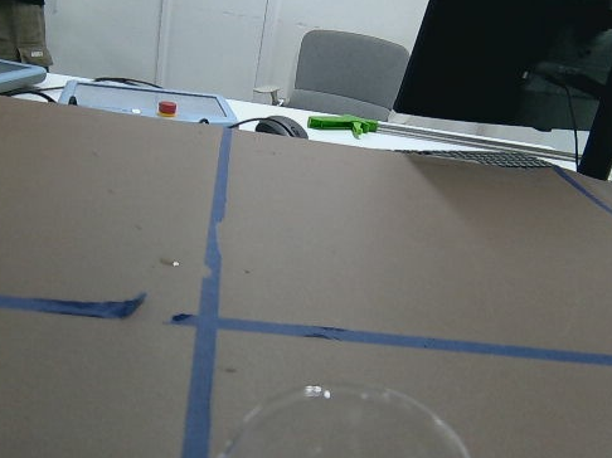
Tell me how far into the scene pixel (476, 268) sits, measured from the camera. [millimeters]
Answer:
about 416 mm
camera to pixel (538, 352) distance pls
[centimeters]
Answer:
about 32.5 cm
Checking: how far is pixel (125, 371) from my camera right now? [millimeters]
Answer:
about 247 mm
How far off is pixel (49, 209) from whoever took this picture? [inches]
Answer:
about 15.0 in
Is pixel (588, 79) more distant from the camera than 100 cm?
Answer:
nope
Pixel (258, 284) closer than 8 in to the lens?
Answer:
nope
